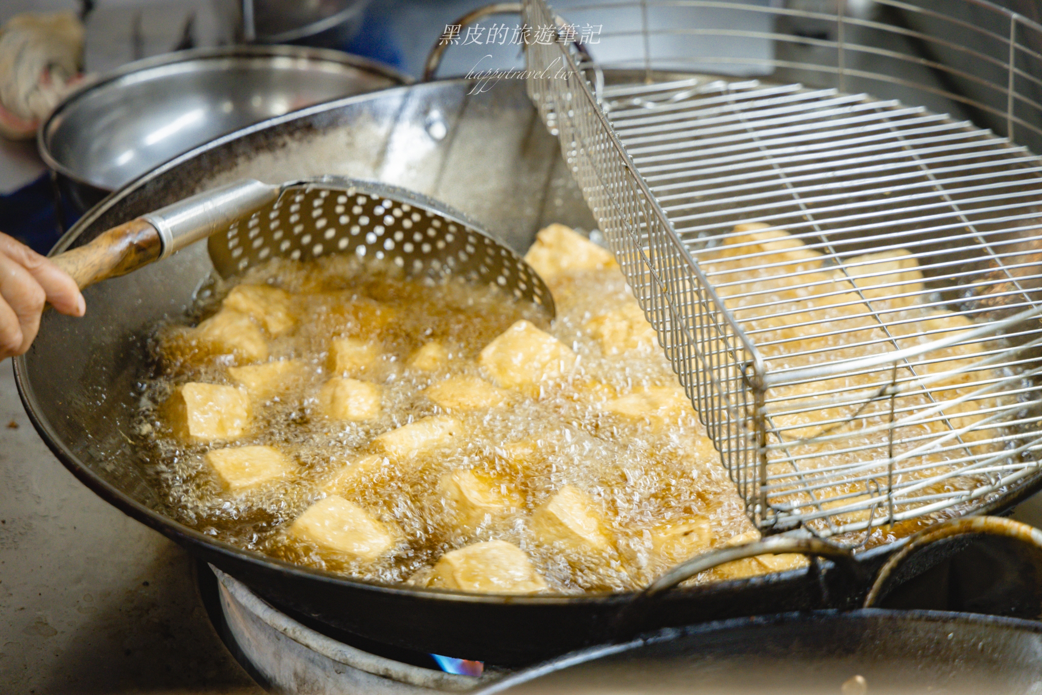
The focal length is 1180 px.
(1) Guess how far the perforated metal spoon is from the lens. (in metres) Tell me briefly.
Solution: Looks like 0.843 m.
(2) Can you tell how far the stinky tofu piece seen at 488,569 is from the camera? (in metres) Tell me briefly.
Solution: About 0.621 m from the camera.
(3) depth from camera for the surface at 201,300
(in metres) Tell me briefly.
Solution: The depth is 0.831 m.
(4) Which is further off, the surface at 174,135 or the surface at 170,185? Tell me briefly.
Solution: The surface at 174,135 is further.
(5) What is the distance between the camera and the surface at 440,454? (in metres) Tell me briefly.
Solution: 0.713 m.
